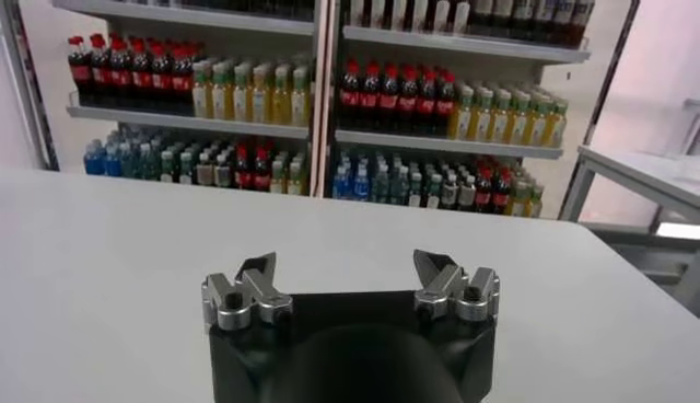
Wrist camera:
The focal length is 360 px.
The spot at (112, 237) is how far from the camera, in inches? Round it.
17 inches.
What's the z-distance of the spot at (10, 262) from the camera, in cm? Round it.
37 centimeters.
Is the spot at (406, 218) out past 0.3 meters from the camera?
Yes.
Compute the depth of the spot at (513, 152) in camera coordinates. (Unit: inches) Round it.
54 inches.
